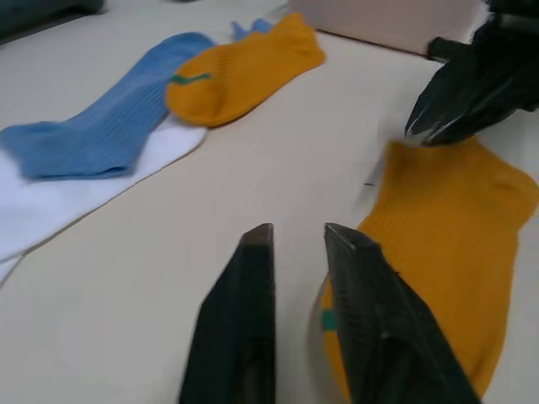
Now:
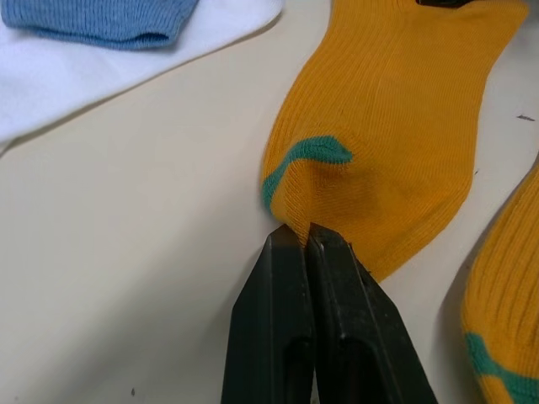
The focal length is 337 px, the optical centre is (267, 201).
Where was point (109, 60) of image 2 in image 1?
[88, 187]
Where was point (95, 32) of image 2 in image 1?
[78, 171]
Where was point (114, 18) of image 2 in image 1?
[91, 160]
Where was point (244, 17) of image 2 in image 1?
[179, 144]
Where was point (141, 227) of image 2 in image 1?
[114, 291]
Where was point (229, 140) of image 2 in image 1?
[169, 229]
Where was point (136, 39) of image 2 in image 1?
[106, 171]
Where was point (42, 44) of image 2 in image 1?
[44, 183]
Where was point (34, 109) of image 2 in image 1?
[41, 227]
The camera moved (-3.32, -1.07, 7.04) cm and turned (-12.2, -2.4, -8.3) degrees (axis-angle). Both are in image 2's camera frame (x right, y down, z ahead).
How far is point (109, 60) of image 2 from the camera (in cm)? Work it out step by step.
Match in image 1: (88, 187)
Lens distortion: small
Without the rotation = (88, 187) rotated by (12.2, 2.4, 8.3) degrees = (108, 89)
Disparity in y = 89 - 60 = 29 px
Pixels from centre = 89 - 201 = -112 px
Depth = (focal length * move down - pixels from centre * move ahead) / disparity = (337 * (-1.07) - (-112) * 7.04) / 29 = (-360.59 - (-788.48)) / 29 = 427.89 / 29 = 14.8 cm
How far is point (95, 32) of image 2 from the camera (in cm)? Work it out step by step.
Match in image 1: (78, 171)
Lens distortion: small
Without the rotation = (78, 171) rotated by (12.2, 2.4, 8.3) degrees = (99, 71)
Disparity in y = 71 - 32 = 39 px
Pixels from centre = 71 - 201 = -130 px
Depth = (focal length * move down - pixels from centre * move ahead) / disparity = (337 * (-1.07) - (-130) * 7.04) / 39 = (-360.59 - (-915.2)) / 39 = 554.61 / 39 = 14.2 cm
